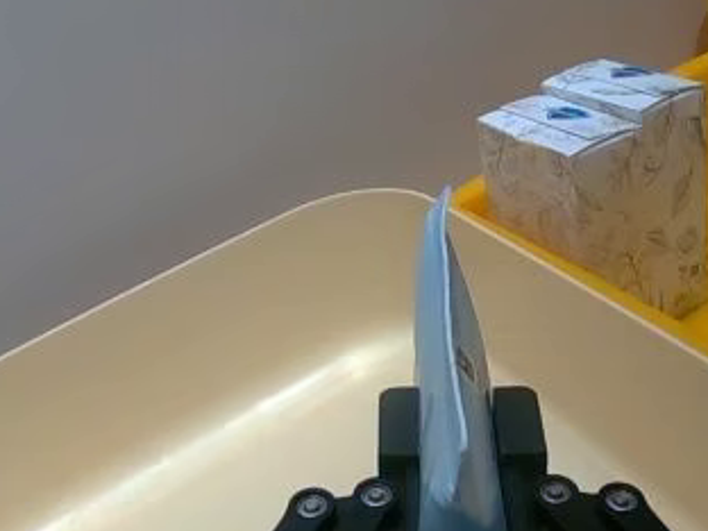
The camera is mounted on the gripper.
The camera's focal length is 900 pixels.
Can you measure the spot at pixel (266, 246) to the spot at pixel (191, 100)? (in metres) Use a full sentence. Taking depth into account, the spot at pixel (266, 246) and the spot at pixel (191, 100) are 0.070 meters apart.
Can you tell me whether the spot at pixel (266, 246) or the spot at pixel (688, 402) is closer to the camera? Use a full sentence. Comparing the spot at pixel (266, 246) and the spot at pixel (688, 402), the smaller distance from the camera belongs to the spot at pixel (688, 402).
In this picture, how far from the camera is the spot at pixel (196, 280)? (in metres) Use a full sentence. In camera coordinates, the spot at pixel (196, 280) has a depth of 0.385 meters.
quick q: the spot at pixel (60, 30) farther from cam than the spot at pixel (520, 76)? No.
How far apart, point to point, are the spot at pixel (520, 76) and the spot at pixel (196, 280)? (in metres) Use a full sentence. As the crow flies, the spot at pixel (520, 76) to the spot at pixel (196, 280) is 0.192 meters.
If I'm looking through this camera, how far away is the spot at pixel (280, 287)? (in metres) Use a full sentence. The spot at pixel (280, 287) is at a depth of 0.399 meters.
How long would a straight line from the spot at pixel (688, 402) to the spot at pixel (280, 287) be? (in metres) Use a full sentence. The segment joining the spot at pixel (688, 402) and the spot at pixel (280, 287) has a length of 0.196 meters.
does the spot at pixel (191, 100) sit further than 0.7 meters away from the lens No.
